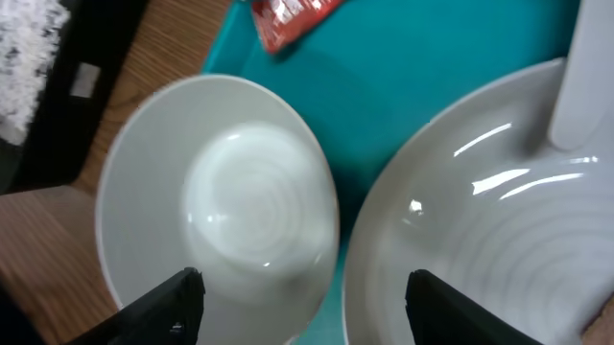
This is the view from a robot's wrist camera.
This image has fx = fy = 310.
Q: Check whether the end effector's approach axis comes within 4 centimetres of the red wrapper at x=286, y=18.
A: No
Q: Check whether the end effector's approach axis comes within 3 centimetres of the teal tray at x=399, y=54.
A: No
Q: how much do i slide the jaws over and up or down so they're lined up on the white utensil at x=587, y=89
Reply in plain English.
A: Translate 9.2 centimetres to the right and 5.4 centimetres up.
Q: Please estimate the fingertips' distance from the small white bowl at x=216, y=205. Reply in plain English.
A: 9.8 centimetres.
Q: How far forward must the end effector still travel before its fingertips come level with the red wrapper at x=286, y=18? Reply in plain English.
A: It's 10.1 centimetres.
Q: Along the viewing direction, how far away is the teal tray at x=399, y=54? Reply in plain English.
A: The teal tray at x=399, y=54 sits about 15.1 centimetres away.
